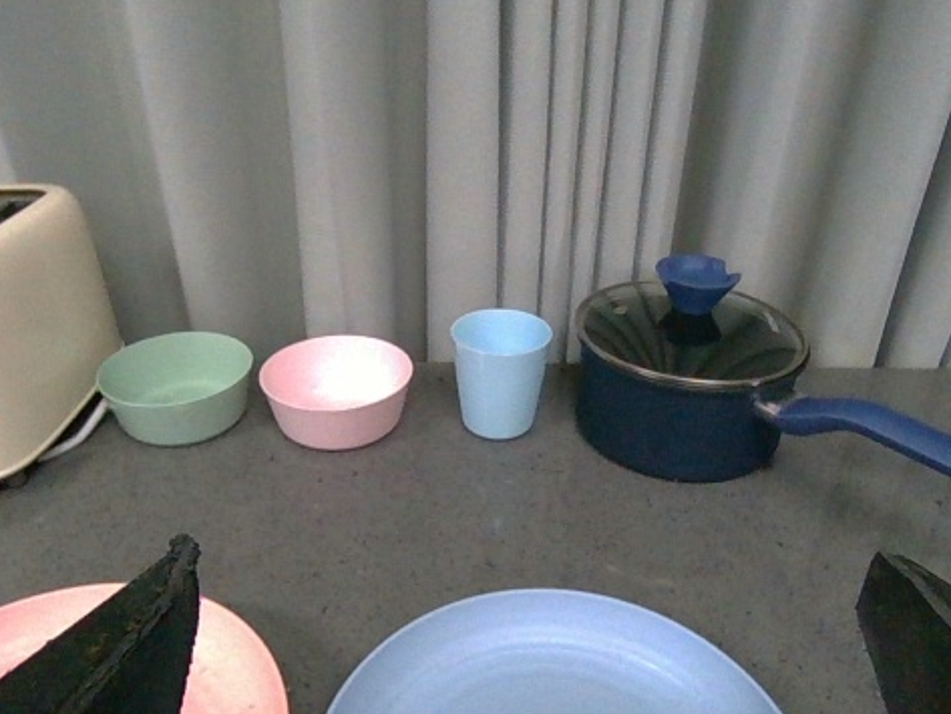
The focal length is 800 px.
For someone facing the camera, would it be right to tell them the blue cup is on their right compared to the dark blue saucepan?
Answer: Yes
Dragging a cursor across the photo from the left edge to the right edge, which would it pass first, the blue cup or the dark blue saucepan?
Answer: The blue cup
